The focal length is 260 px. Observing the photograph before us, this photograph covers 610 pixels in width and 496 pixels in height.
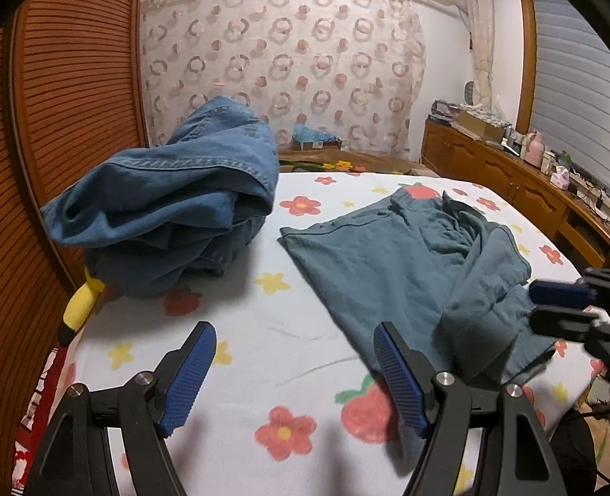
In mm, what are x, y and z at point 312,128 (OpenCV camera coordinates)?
(66, -935, 1903)

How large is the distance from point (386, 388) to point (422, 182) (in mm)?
409

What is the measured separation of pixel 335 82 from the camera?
67.22 inches

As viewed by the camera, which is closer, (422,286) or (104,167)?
(104,167)

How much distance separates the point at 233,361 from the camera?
0.163 metres

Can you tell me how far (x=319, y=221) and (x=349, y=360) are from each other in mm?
183

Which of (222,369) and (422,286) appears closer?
(222,369)

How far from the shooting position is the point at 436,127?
180.7cm

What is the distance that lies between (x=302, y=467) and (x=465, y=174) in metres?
1.977

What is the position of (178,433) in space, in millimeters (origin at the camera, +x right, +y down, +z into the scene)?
(-75, 111, 115)

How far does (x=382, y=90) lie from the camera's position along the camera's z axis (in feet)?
5.709

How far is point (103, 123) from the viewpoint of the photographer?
2.091 feet

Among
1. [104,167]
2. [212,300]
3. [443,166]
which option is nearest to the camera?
[104,167]

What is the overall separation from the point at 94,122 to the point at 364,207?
87.6 cm

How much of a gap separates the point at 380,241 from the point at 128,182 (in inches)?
9.64

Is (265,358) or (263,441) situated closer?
(263,441)

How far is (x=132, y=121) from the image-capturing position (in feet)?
2.759

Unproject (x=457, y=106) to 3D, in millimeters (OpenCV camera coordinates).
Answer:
(1188, -1114, 1572)

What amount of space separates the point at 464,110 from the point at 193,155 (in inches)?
81.85

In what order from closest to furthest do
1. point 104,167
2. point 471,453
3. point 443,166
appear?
point 471,453 < point 104,167 < point 443,166

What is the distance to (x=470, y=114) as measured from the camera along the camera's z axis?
56.63 inches

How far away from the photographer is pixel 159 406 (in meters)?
0.059

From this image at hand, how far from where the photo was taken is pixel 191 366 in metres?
0.082
